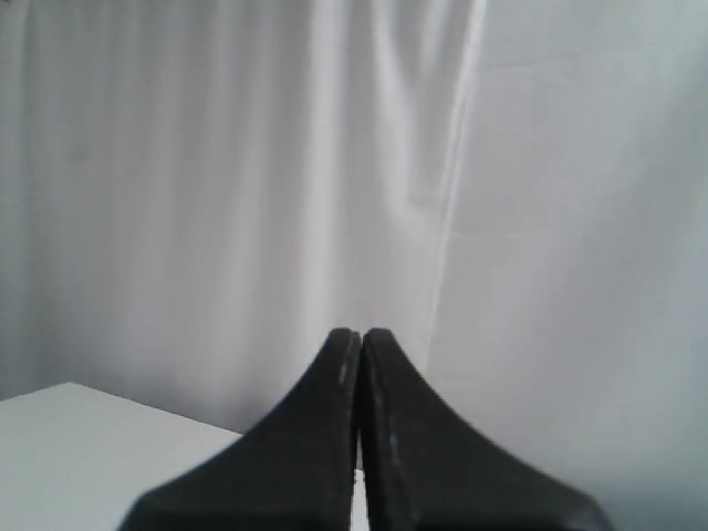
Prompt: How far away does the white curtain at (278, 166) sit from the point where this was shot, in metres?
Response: 0.844 m

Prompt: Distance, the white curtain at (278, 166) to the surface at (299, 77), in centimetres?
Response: 13.6 cm

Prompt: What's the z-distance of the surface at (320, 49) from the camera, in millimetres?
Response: 786 mm

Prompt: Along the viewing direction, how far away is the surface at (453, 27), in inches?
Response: 27.9 in

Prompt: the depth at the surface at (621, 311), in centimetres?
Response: 68.5 cm

